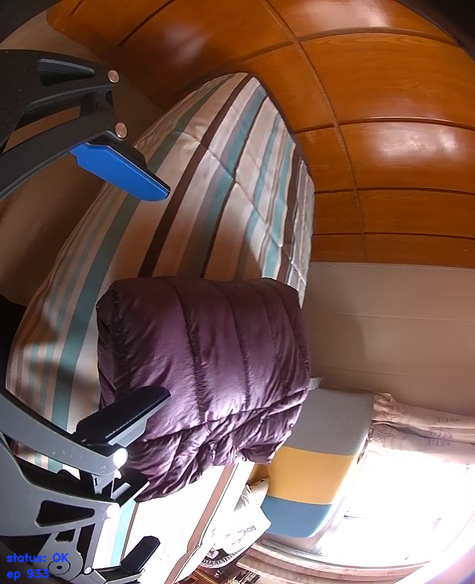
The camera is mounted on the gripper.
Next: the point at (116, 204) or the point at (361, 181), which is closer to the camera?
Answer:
The point at (116, 204)
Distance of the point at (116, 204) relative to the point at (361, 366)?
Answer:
1549 mm
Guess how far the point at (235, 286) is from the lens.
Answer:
235 mm
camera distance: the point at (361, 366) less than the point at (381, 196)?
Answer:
Nope
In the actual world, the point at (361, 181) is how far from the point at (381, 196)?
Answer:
148 mm
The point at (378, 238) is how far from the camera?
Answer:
1204 mm
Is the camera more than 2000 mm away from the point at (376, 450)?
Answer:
Nope
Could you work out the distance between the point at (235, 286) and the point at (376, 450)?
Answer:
1517 mm
